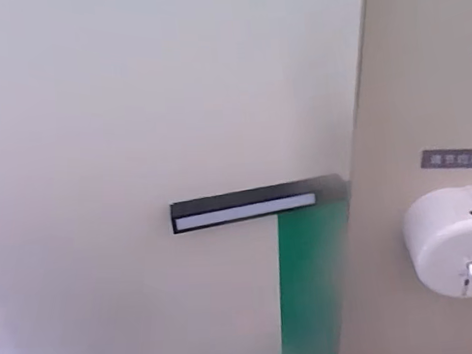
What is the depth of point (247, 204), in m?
0.51
